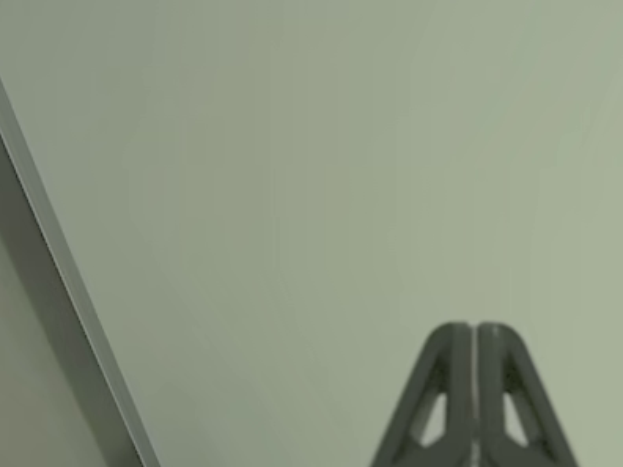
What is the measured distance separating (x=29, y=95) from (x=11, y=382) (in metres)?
0.279

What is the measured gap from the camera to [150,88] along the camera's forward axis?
65.2 cm

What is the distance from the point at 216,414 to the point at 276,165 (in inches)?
11.80

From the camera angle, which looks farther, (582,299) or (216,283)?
(216,283)

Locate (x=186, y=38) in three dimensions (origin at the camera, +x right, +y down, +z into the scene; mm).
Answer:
(-91, -148, 623)

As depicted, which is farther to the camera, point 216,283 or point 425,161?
point 216,283

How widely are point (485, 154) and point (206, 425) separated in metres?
0.428

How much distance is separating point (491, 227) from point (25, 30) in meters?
0.400

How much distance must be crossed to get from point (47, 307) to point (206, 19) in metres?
0.378

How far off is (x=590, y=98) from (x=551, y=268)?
15.2 centimetres

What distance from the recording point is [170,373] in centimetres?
80.2

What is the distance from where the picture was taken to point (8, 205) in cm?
79.6

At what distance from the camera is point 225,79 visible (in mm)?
630

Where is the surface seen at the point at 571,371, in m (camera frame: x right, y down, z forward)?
(0.243, 0.128, 0.678)

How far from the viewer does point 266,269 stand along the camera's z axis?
2.330 feet

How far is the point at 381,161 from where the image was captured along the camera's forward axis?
628 mm

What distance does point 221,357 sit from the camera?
30.51 inches

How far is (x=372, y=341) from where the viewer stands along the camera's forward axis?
0.721 m

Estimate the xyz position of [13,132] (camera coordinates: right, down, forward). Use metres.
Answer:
(-0.246, -0.083, 0.706)

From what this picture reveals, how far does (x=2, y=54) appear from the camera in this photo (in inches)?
26.44
